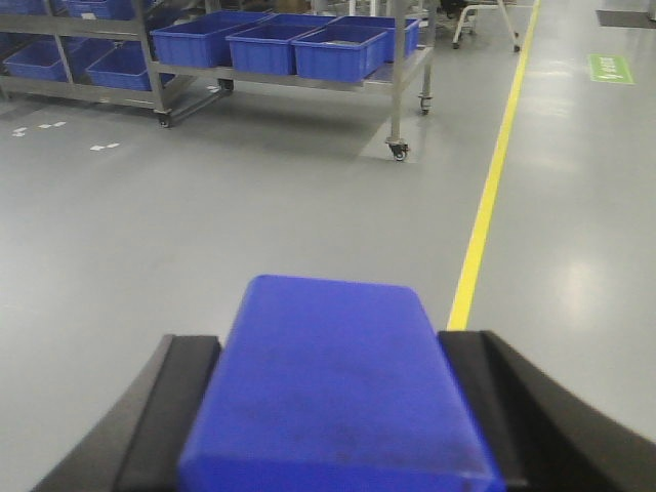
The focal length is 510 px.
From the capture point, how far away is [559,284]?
170.8 centimetres

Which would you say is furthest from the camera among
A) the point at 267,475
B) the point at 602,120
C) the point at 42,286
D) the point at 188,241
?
the point at 602,120

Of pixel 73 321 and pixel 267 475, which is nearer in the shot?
pixel 267 475

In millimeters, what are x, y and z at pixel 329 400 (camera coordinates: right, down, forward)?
(0, 28, 82)

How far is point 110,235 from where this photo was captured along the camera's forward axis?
2053 millimetres

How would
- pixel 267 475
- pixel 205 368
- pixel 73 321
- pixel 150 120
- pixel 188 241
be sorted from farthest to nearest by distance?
1. pixel 150 120
2. pixel 188 241
3. pixel 73 321
4. pixel 205 368
5. pixel 267 475

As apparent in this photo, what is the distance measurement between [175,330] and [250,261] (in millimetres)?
401

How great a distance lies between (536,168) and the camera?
2.401m

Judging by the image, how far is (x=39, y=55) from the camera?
349.4 cm

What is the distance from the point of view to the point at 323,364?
9.1 centimetres

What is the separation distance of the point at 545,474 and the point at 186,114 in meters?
3.274

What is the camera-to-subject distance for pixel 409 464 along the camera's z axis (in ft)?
0.226

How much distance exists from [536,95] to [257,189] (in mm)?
1942

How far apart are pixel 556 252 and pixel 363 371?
1.954m

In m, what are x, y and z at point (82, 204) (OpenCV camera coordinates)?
(-1.092, -0.101, 2.266)

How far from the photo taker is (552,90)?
323.8cm

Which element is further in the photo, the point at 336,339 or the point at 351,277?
the point at 351,277

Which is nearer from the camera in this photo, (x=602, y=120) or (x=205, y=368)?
(x=205, y=368)

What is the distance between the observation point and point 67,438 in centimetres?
127.4

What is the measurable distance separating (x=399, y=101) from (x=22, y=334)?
70.38 inches

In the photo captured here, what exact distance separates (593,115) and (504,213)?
1.257 meters

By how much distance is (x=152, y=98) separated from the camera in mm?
2977

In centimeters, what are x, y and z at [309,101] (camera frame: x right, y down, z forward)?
(-12.2, -81.2, 327.6)
